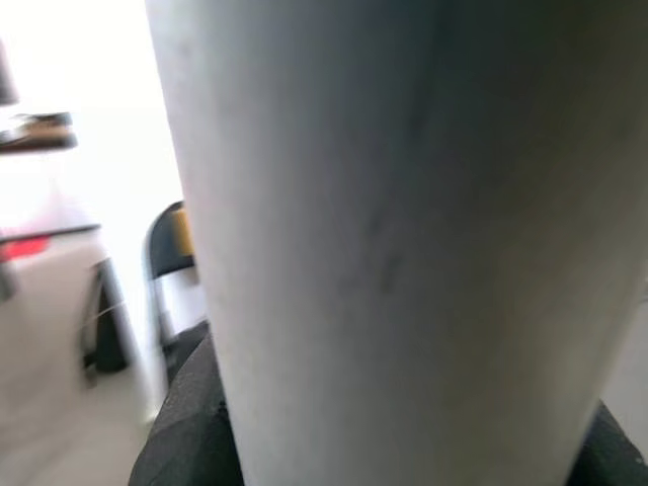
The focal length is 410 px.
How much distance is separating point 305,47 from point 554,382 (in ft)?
0.170

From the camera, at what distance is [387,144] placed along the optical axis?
0.041m

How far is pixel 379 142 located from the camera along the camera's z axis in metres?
0.041

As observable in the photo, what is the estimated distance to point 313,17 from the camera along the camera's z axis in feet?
0.127

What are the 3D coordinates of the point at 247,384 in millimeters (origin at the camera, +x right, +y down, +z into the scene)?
(-12, 21, 60)

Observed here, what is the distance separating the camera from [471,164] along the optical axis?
0.041m

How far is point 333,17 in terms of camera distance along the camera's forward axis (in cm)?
3.8

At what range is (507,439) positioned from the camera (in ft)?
0.187

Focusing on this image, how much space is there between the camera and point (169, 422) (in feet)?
0.208

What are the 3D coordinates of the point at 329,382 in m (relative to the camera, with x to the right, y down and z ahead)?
(0.000, 0.018, 0.053)

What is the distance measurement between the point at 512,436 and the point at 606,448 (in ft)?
0.065

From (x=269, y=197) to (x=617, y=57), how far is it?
3.6 cm

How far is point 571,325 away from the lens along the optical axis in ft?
0.166

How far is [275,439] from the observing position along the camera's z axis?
61mm

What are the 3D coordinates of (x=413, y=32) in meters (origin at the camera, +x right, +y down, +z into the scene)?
(0.008, -0.019, 0.037)

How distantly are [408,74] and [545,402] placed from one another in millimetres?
47

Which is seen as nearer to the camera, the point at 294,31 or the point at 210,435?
the point at 294,31

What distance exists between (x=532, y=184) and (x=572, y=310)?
0.018 metres

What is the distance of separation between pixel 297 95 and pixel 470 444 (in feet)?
0.167
